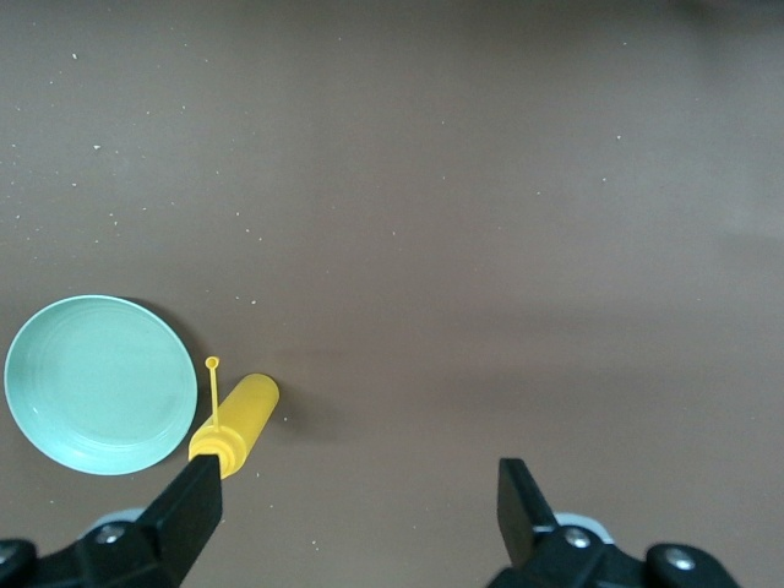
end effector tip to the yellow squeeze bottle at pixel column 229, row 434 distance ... 0.260 m
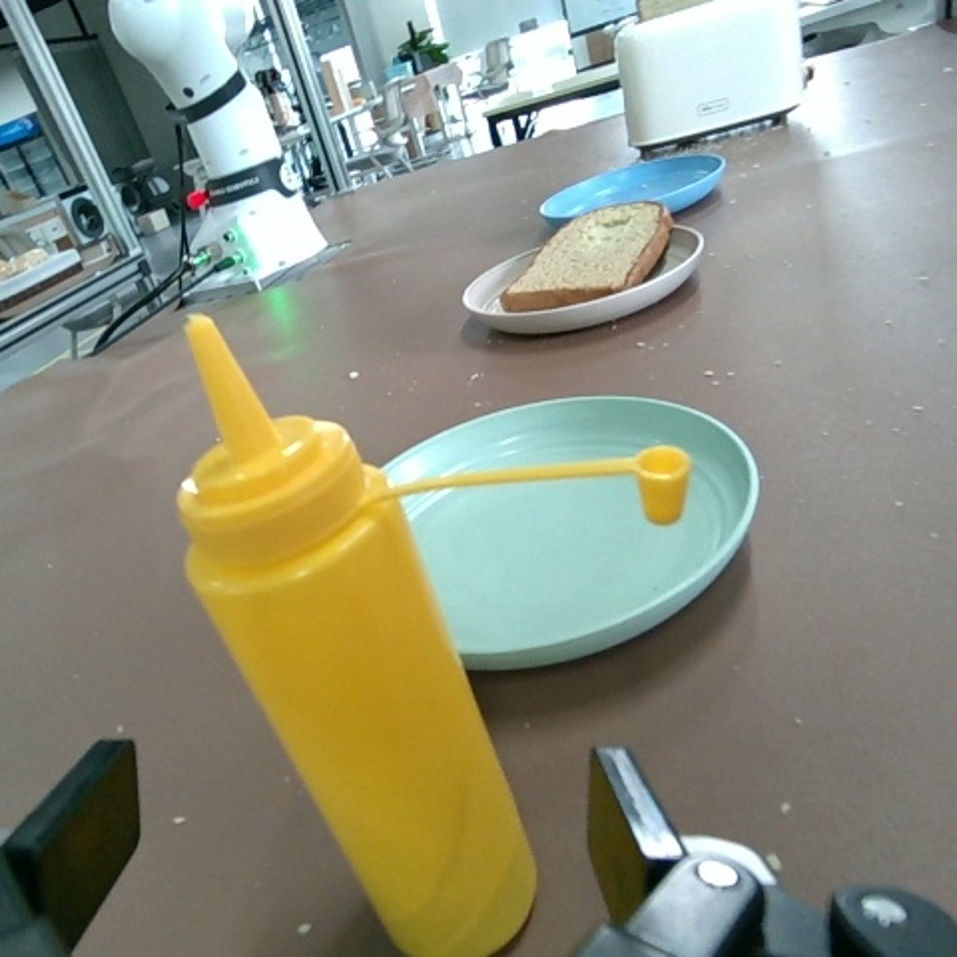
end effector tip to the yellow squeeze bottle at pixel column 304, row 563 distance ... 0.048 m
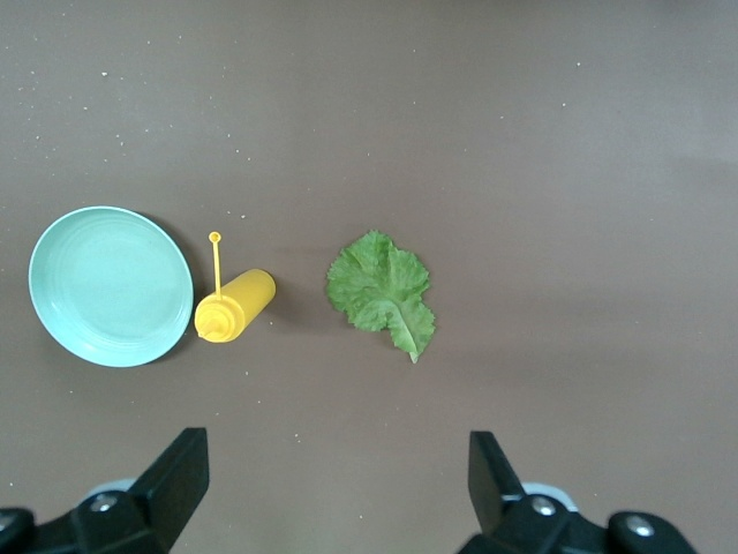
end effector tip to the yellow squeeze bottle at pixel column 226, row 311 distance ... 0.278 m
